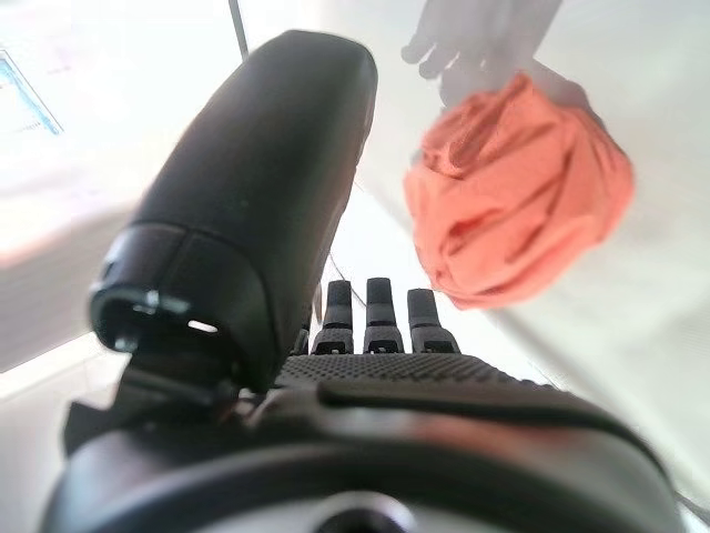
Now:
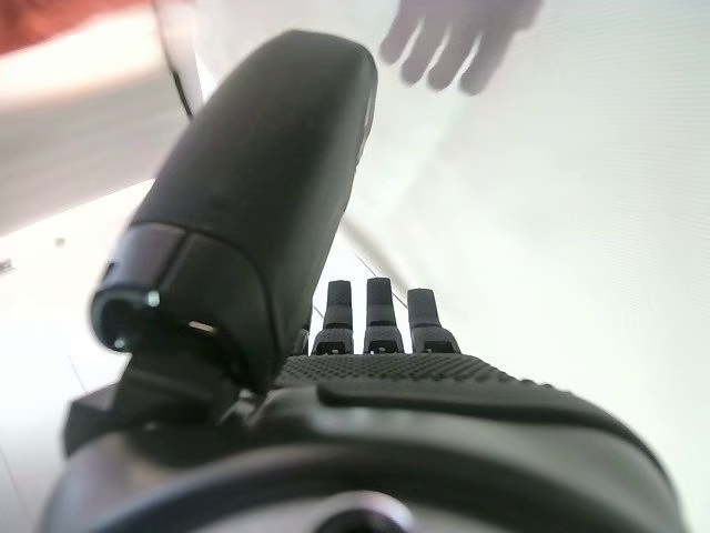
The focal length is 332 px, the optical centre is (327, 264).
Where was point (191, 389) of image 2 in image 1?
on the gripper
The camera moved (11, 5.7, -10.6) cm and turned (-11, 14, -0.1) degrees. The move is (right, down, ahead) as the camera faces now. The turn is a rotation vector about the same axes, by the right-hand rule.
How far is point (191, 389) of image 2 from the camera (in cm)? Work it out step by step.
Match in image 1: it moves with the camera, so can't triangulate
Depth ≈ 5.1 cm
